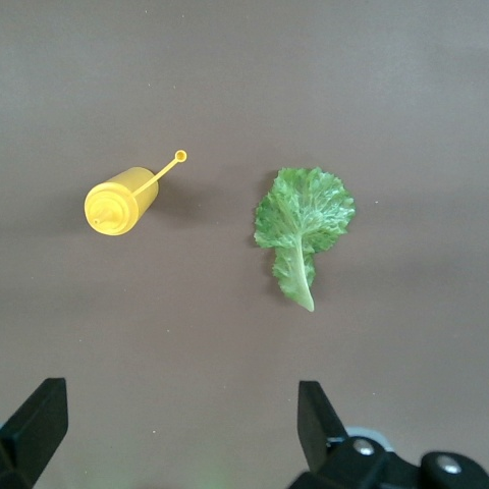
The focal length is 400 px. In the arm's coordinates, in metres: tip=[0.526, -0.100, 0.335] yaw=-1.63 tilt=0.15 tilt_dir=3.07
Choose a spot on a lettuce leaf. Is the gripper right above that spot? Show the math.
Lettuce leaf: pixel (306, 211)
Where the gripper would land: (201, 222)
Error right in the image ≈ 0.124 m
Error up in the image ≈ 0.016 m
Image right, in the arm's axes = (cos(yaw), sin(yaw)) = (cos(-1.63), sin(-1.63)) = (-0.059, -0.998)
Image up, in the arm's axes = (-sin(yaw), cos(yaw)) = (0.998, -0.059)
Move = error right * image right + error up * image up = 0.124 * (-0.059, -0.998) + 0.016 * (0.998, -0.059) = (0.009, -0.125) m
Goal = tip + move = (0.526, -0.100) + (0.009, -0.125) = (0.535, -0.225) m
Length of the move = sqrt(0.009^2 + (-0.125)^2) = 0.125 m
Lined up (within 0.02 m)? 0.125 >= 0.02, so no
